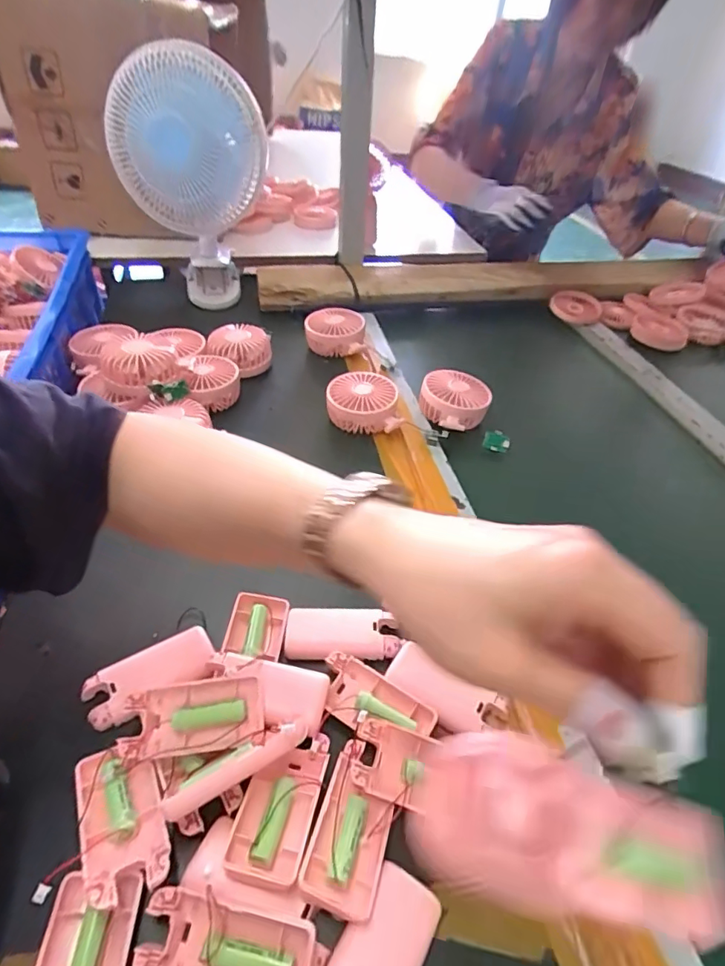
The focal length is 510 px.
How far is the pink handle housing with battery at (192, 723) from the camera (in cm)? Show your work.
Endpoints: (135, 738), (264, 718)
Physical size ~ 9.2 cm
Apparent size = sqrt((264 - 135)**2 + (738 - 718)**2) = 131 px
Distance from the camera = focal length * physical size / apparent size = 510 * 9.2 / 131 = 35.8 cm
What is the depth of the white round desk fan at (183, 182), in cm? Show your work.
Endpoints: (110, 82), (239, 299)
Physical size ~ 38.3 cm
Apparent size = sqrt((239 - 110)**2 + (299 - 82)**2) = 252 px
Distance from the camera = focal length * physical size / apparent size = 510 * 38.3 / 252 = 77.5 cm
